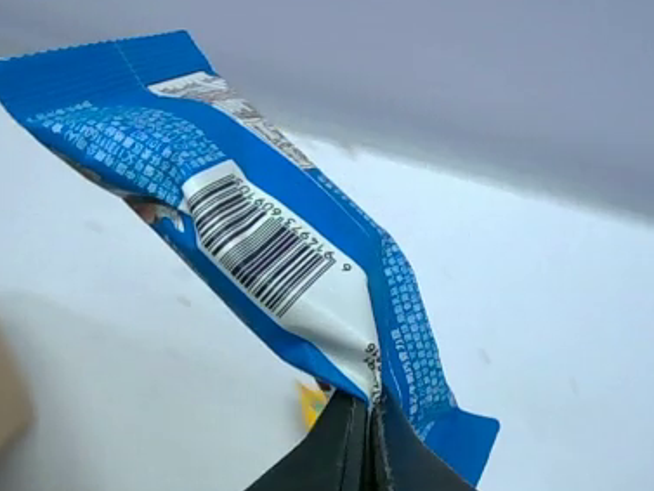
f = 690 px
(1) How far are the blue packet seen at <252, 217> and the spot at <19, 458> from each other? Reply in plain English.
Solution: About 42.1 cm.
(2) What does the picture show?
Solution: A dark gripper is holding a blue packet with a barcode above a white surface.
(3) Tell me how far into the scene the blue packet seen at <252, 217> sits, measured from the camera. Reply in plain English.
Solution: 14.9 cm, roughly.
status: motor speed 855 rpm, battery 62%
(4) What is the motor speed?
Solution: The motor speed is 855 rpm.
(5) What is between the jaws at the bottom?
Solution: A blue packet
(6) Can you tell how far the spot at <509, 65> is from the camera? Reply in plain English.
Solution: Looks like 58.9 cm.
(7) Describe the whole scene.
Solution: A blue and white packet with a printed barcode is pinched in the dark jaws of a gripper. Behind it is a plain white surface with a greyish area along the top. Something yellow peeks out near the jaws, and part of a tan object shows at the left edge.
(8) distance from camera to the spot at <124, 58>? Reply in plain English.
Solution: The depth is 16.5 cm.
